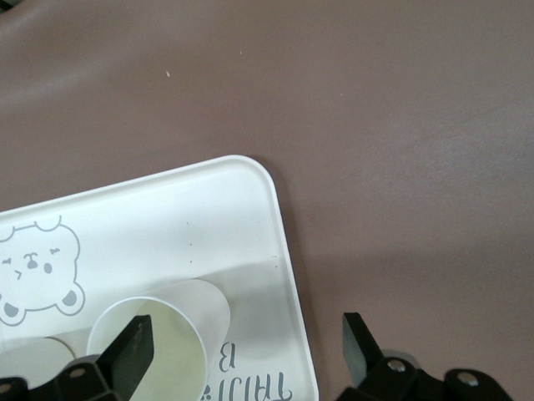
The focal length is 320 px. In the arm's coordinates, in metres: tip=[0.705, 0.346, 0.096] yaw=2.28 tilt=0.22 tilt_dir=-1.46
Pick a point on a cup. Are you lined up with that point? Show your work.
Cup: at (188, 311)
Going straight down, the gripper lands at: (276, 278)
Gap right in the image ≈ -0.044 m
Gap up in the image ≈ -0.006 m
Image right, in the arm's axes = (cos(yaw), sin(yaw)) = (cos(2.28), sin(2.28)) = (-0.651, 0.759)
Image up, in the arm's axes = (-sin(yaw), cos(yaw)) = (-0.759, -0.651)
Move = gap right × image right + gap up × image up = -0.044 × (-0.651, 0.759) + (-0.006) × (-0.759, -0.651) = (0.033, -0.029) m
Target = tip + move = (0.705, 0.346) + (0.033, -0.029) = (0.738, 0.317) m
Length of the move = √(0.033² + (-0.029)²) = 0.044 m
Lined up (within 0.02 m)? 0.044 ≥ 0.02, so no
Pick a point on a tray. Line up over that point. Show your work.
Tray: at (78, 252)
Going straight down, the gripper lands at: (276, 278)
Gap right in the image ≈ -0.179 m
Gap up in the image ≈ 0.019 m
Image right, in the arm's axes = (cos(yaw), sin(yaw)) = (cos(2.28), sin(2.28)) = (-0.651, 0.759)
Image up, in the arm's axes = (-sin(yaw), cos(yaw)) = (-0.759, -0.651)
Move = gap right × image right + gap up × image up = -0.179 × (-0.651, 0.759) + 0.019 × (-0.759, -0.651) = (0.102, -0.148) m
Target = tip + move = (0.705, 0.346) + (0.102, -0.148) = (0.807, 0.198) m
Length of the move = √(0.102² + (-0.148)²) = 0.180 m
Already lined up (within 0.02 m)? 0.180 ≥ 0.02, so no
